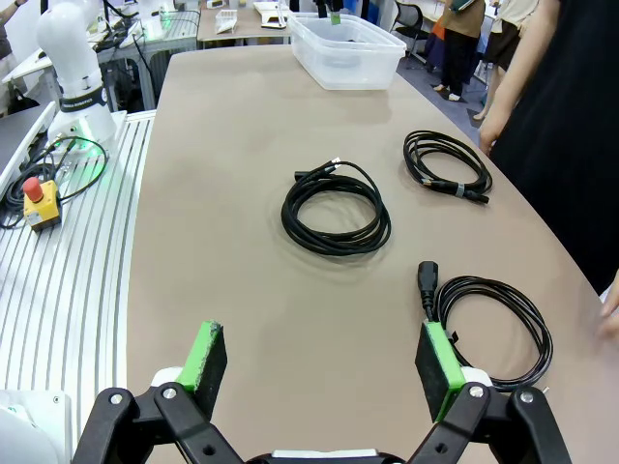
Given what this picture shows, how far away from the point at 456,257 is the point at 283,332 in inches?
9.19

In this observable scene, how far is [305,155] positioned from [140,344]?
0.363m

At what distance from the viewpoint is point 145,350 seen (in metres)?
0.298

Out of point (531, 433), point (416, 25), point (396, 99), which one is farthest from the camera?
point (416, 25)

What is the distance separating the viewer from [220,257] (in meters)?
0.383

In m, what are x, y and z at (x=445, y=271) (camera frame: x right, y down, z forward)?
(0.161, 0.036, 0.394)

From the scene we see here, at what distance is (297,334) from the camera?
326mm

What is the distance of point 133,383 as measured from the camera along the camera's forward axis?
0.274m

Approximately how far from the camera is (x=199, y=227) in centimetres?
41.3

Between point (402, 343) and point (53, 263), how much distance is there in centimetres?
60.3

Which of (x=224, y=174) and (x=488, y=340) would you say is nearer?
(x=488, y=340)

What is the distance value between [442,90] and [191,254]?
10.581ft

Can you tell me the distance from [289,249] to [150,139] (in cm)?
34.7

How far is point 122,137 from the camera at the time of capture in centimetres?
81.3

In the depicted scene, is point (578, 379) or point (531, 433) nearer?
point (531, 433)

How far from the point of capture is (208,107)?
0.630m

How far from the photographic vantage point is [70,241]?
0.563 metres

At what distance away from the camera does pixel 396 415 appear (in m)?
0.276

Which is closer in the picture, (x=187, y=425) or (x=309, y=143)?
(x=187, y=425)

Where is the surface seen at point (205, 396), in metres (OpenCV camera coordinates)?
(-0.033, 0.050, 0.100)

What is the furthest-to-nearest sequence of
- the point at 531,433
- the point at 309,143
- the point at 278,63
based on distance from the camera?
the point at 278,63 → the point at 309,143 → the point at 531,433

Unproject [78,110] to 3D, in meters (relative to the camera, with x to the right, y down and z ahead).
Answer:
(-0.570, -0.320, 0.683)

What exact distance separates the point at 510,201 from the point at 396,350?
346 millimetres
